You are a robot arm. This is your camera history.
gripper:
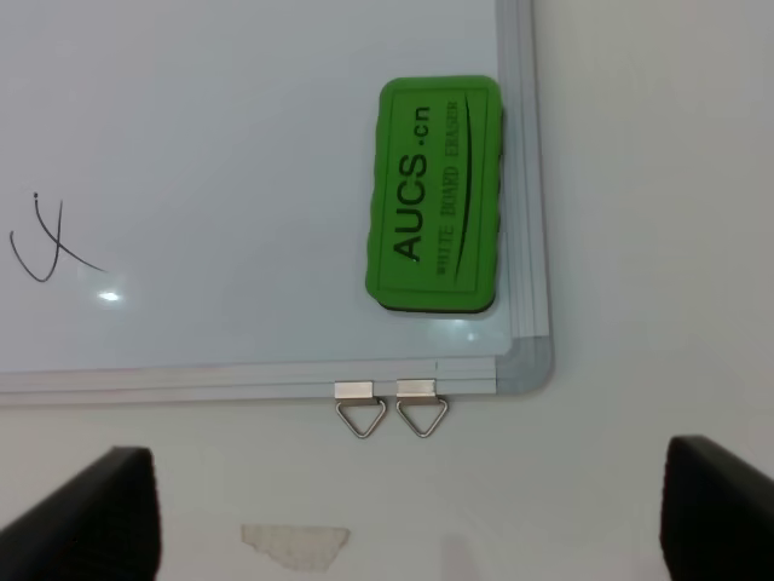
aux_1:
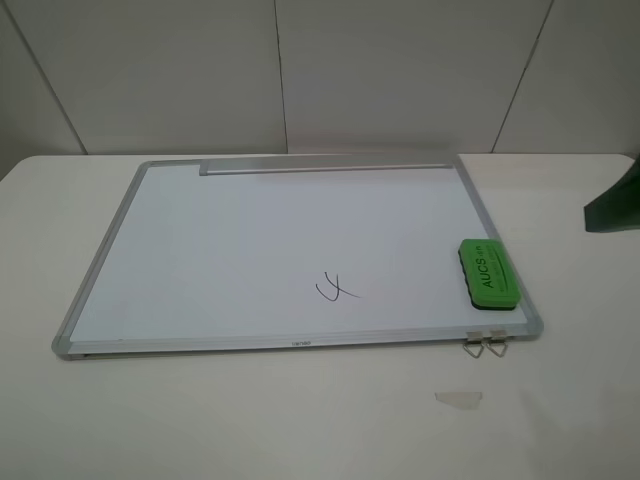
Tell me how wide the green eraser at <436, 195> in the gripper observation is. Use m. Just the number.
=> 0.056
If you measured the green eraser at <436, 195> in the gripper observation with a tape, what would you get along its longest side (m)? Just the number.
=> 0.109
